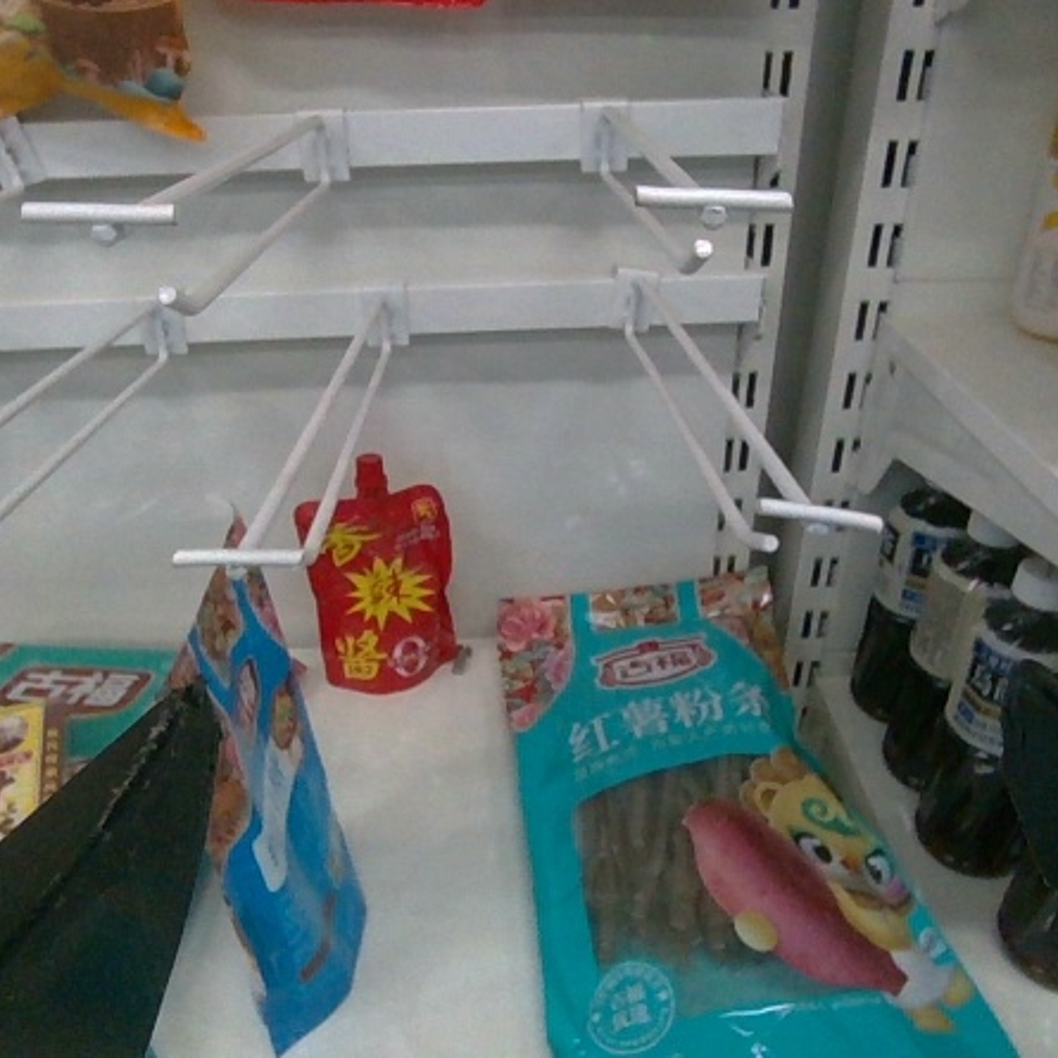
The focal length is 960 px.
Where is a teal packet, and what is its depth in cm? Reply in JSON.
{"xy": [726, 914], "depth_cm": 45.8}
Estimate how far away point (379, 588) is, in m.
0.636
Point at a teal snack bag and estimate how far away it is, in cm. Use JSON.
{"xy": [24, 714], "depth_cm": 54.0}
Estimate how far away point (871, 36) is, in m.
0.546
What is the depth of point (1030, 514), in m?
0.445
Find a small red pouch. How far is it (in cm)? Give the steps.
Position in the image: (379, 576)
Edges: (309, 577), (450, 570)
Size in the image = √((450 - 309)² + (577 - 570)²) = 141 px
Actual size ≈ 9.3 cm
Depth = focal length · actual size / size in the image = 960 · 9.3 / 141 = 63.3 cm
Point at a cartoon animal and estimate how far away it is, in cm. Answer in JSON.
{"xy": [785, 790], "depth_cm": 52.5}
